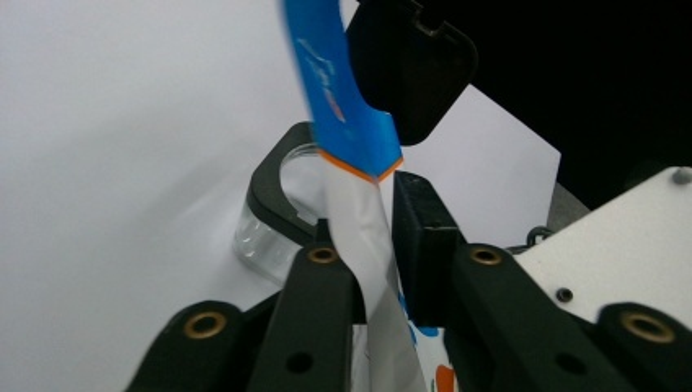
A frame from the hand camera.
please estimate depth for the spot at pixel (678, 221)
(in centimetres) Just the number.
11.1
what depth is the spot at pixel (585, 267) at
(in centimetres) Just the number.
11.1
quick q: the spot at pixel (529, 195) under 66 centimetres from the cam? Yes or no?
yes
